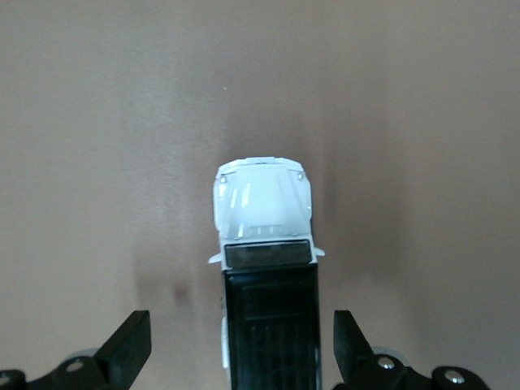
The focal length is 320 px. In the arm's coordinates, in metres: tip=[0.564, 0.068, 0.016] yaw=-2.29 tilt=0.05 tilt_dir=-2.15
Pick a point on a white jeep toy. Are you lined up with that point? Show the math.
White jeep toy: pixel (266, 284)
Going straight down, the gripper lands at: (242, 317)
Gap right in the picture: about 0.012 m
Gap up in the picture: about 0.025 m
Picture right, in the arm's axes = (cos(yaw), sin(yaw)) = (cos(-2.29), sin(-2.29)) = (-0.659, -0.752)
Picture up, in the arm's axes = (-sin(yaw), cos(yaw)) = (0.752, -0.659)
Move = gap right * picture right + gap up * picture up = 0.012 * (-0.659, -0.752) + 0.025 * (0.752, -0.659) = (0.011, -0.025) m
Goal = tip + move = (0.564, 0.068) + (0.011, -0.025) = (0.575, 0.043) m
Distance to move = sqrt(0.011^2 + (-0.025)^2) = 0.027 m
Lined up (within 0.02 m)? 0.027 >= 0.02, so no
